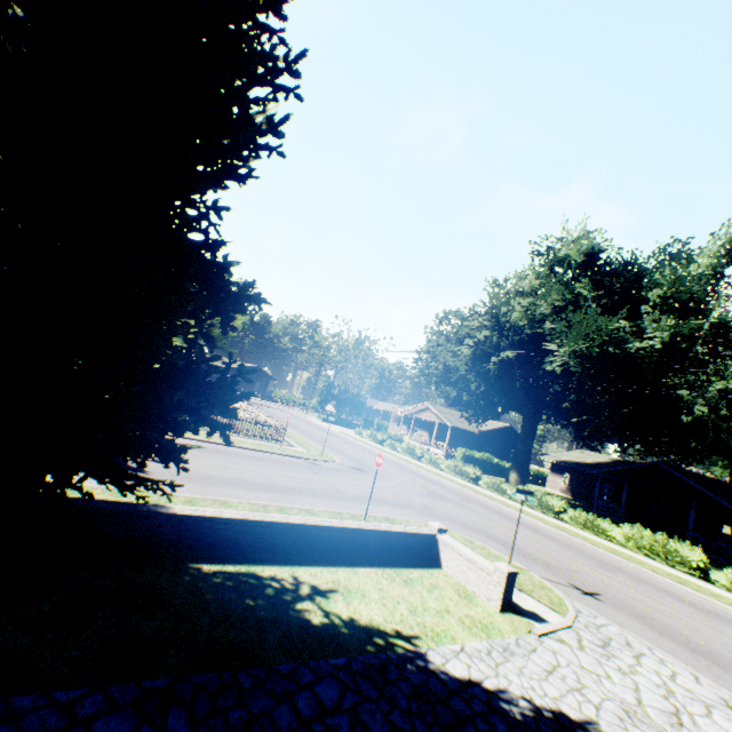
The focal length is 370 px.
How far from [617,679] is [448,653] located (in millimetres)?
3564

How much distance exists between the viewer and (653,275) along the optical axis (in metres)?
28.5

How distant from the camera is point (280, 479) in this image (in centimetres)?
1539

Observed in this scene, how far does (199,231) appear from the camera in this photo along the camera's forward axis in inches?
211

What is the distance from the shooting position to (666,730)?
6.04m

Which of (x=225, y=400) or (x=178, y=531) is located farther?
(x=178, y=531)

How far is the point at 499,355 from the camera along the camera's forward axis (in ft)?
91.4

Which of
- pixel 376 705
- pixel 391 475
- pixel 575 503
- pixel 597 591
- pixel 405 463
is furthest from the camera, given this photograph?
pixel 575 503

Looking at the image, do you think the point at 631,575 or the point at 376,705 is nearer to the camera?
the point at 376,705

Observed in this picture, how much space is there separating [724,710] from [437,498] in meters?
13.9

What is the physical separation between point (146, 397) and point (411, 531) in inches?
309

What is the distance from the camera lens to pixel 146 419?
5.35 metres

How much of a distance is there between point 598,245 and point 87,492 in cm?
3338

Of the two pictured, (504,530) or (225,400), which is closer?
(225,400)

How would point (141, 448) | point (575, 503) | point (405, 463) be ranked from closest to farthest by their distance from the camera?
point (141, 448) → point (405, 463) → point (575, 503)

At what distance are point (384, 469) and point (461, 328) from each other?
41.5 ft

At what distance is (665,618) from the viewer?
1121cm

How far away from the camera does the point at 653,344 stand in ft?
77.9

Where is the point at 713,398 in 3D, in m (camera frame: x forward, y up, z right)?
(39.62, -3.53, 37.58)

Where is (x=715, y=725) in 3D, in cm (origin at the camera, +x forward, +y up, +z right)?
(643, -632, 614)

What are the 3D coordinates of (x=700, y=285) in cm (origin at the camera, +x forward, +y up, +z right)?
(2517, 555, 2301)

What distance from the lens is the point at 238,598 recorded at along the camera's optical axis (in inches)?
255

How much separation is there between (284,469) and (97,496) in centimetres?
919
